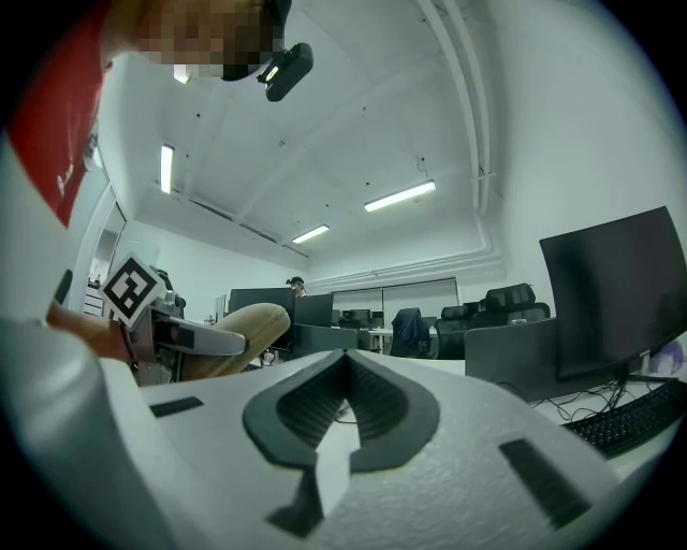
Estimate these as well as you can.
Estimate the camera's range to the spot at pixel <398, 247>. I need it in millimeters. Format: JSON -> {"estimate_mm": 3673}
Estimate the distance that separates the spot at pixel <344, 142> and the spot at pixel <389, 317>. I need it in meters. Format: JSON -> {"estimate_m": 3.617}
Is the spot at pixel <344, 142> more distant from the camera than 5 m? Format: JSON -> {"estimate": false}
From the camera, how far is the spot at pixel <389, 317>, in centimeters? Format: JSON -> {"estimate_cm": 371.9}
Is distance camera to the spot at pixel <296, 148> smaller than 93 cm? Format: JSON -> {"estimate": false}
